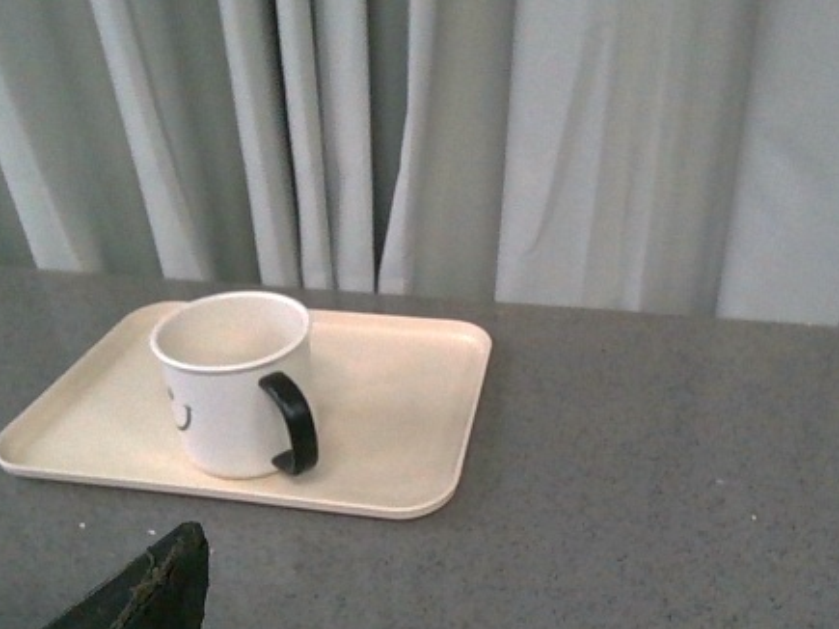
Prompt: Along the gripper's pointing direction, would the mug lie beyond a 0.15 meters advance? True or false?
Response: True.

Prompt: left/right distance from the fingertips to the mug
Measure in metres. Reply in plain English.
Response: Roughly 0.134 meters left for the mug.

